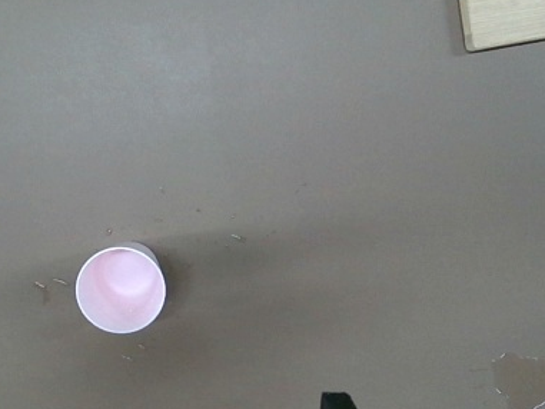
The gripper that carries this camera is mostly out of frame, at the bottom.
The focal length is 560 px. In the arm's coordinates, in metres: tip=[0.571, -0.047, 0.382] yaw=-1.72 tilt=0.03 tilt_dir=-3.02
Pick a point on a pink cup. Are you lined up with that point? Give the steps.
Pink cup: pixel (122, 281)
Spot straight below the gripper: (181, 210)
Offset right in the image ≈ -0.061 m
Offset up in the image ≈ -0.068 m
Image right, in the arm's axes = (cos(yaw), sin(yaw)) = (cos(-1.72), sin(-1.72)) = (-0.149, -0.989)
Image up, in the arm's axes = (-sin(yaw), cos(yaw)) = (0.989, -0.149)
Move = offset right × image right + offset up × image up = -0.061 × (-0.149, -0.989) + (-0.068) × (0.989, -0.149) = (-0.058, 0.070) m
Target = tip + move = (0.571, -0.047) + (-0.058, 0.070) = (0.513, 0.023) m
Distance to move = √((-0.058)² + 0.070²) = 0.091 m
Lined up (within 0.02 m)? 0.091 ≥ 0.02, so no
